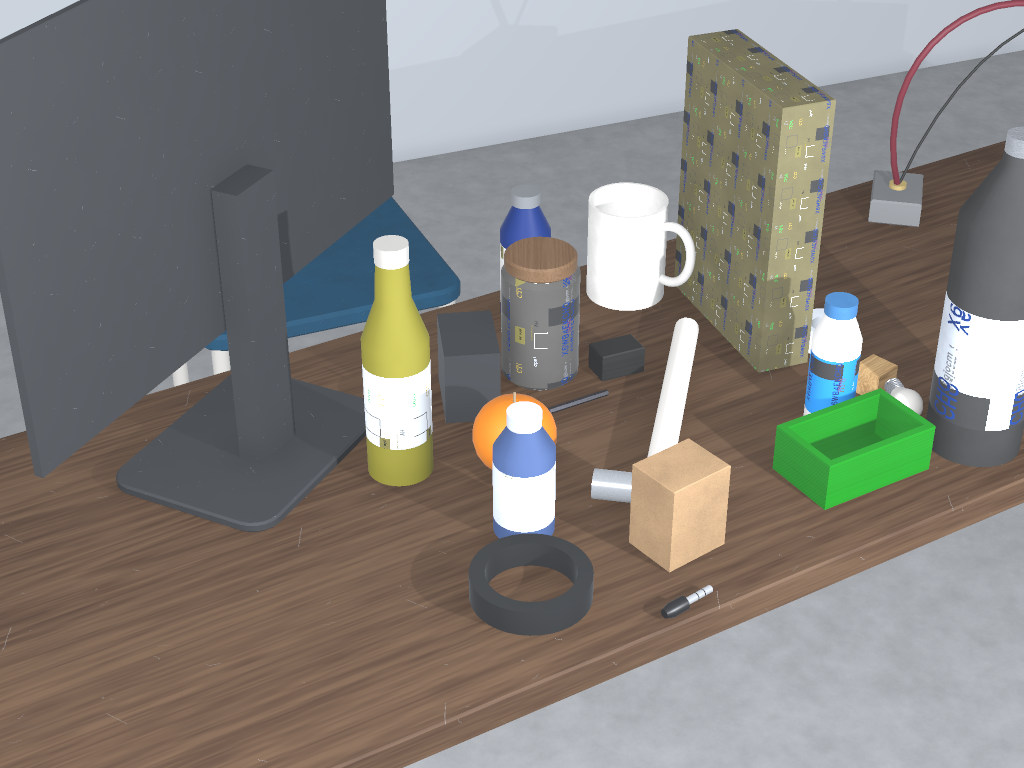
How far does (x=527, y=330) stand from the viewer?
1610 mm

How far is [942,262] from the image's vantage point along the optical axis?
187.1 centimetres

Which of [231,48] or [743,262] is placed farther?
[743,262]

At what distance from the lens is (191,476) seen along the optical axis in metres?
1.51

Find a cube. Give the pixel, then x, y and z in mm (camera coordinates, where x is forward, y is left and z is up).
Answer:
(874, 374), at (1620, -349, 9)

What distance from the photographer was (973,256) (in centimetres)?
144.3

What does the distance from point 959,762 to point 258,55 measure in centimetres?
160.0

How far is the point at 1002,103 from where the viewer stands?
14.799 ft

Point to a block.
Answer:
(616,357)

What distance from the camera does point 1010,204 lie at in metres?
1.42

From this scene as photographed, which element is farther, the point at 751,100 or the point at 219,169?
the point at 751,100

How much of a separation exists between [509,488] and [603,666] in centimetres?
17.5

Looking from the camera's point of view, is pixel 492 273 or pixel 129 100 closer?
pixel 129 100

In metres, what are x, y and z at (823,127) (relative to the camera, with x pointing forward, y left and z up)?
(1.551, -0.287, 0.236)

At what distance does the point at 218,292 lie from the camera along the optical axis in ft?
4.73

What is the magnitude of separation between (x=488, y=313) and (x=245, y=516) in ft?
1.06

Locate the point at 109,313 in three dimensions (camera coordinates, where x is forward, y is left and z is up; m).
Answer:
(1.308, 0.313, 0.055)

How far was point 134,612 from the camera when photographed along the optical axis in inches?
53.94

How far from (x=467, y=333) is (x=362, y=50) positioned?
0.28 meters
